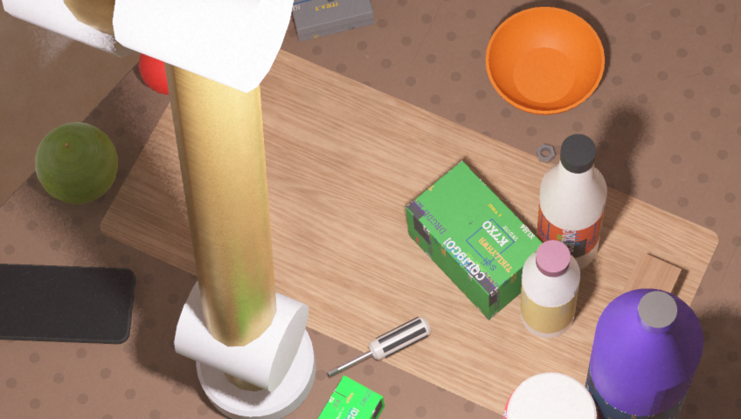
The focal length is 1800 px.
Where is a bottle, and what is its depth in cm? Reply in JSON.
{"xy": [550, 290], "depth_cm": 160.3}
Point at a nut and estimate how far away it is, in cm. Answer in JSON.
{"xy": [548, 149], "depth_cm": 178.2}
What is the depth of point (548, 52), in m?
1.821
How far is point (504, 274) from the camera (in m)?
1.661
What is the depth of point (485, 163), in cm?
178.5
